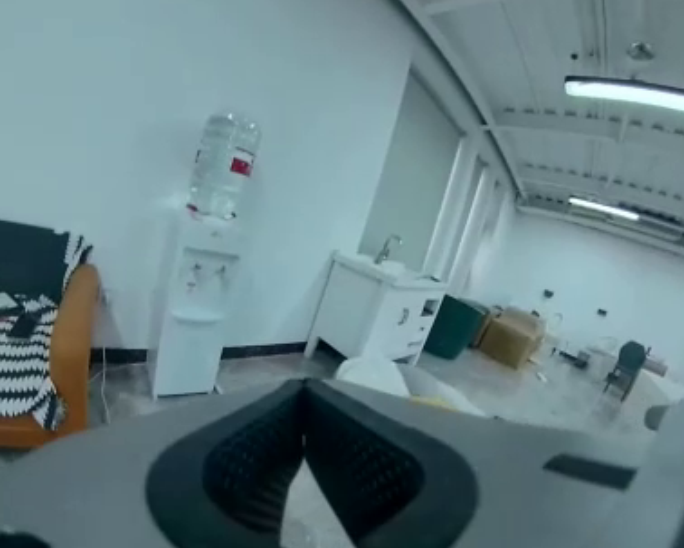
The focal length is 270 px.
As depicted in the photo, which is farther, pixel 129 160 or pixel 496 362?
pixel 496 362

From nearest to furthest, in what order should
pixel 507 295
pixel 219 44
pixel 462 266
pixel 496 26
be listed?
pixel 219 44 < pixel 496 26 < pixel 462 266 < pixel 507 295

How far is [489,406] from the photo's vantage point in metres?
2.09

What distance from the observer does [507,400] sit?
2.27 meters

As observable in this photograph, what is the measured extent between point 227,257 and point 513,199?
5436 millimetres

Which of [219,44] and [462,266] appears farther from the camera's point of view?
[462,266]

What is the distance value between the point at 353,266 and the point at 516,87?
2.53 m

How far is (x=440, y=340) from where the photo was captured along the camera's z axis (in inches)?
109.93

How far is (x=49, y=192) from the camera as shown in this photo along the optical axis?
652mm

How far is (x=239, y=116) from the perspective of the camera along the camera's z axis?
3.033 ft

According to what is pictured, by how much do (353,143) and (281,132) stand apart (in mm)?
553

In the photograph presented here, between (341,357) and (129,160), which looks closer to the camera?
(129,160)

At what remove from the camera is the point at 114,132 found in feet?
2.48

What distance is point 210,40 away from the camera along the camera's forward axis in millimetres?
857

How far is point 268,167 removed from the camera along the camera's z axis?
129.7 centimetres

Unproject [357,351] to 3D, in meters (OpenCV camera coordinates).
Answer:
(0.101, 0.488, 1.695)

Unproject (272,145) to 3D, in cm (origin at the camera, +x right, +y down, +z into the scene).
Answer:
(-34.7, -66.3, 126.7)

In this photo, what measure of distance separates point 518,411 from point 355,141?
8.362 ft

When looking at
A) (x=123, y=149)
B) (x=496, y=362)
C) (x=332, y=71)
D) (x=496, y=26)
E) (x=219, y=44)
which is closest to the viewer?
(x=123, y=149)

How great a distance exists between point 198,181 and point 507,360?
3.85 meters

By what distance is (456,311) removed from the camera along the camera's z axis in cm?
259.7

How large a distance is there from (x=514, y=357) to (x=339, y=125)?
3.40 m

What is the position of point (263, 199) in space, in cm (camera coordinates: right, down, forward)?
(-41.0, -39.1, 134.7)
